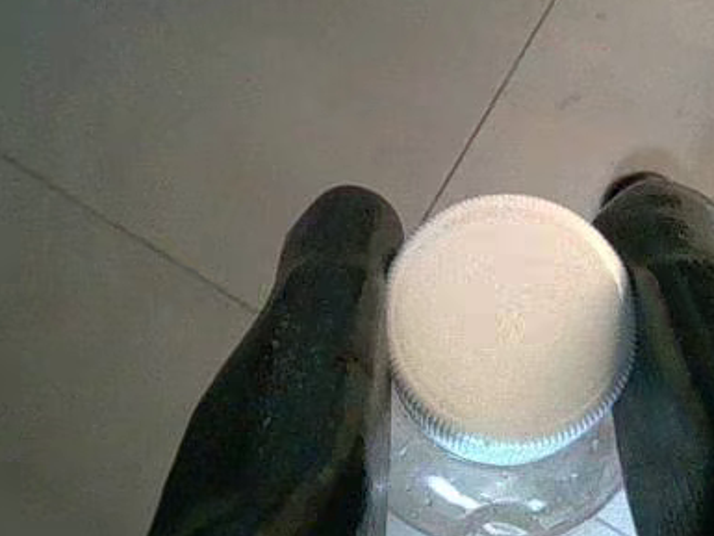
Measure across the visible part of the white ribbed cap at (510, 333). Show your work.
Physical span: about 3.0 cm
Endpoints: (510, 195), (510, 464)
Apparent span = 464 - 195 = 269 px
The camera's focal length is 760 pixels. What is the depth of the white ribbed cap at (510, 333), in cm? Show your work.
Depth = focal length * physical span / apparent span = 760 * 3.0 / 269 = 8.5 cm
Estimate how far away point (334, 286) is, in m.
0.08
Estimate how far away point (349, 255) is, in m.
0.08
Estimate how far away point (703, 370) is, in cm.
6.6
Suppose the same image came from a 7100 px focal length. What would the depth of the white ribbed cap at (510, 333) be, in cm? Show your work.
Depth = focal length * physical span / apparent span = 7100 * 3.0 / 269 = 79.2 cm
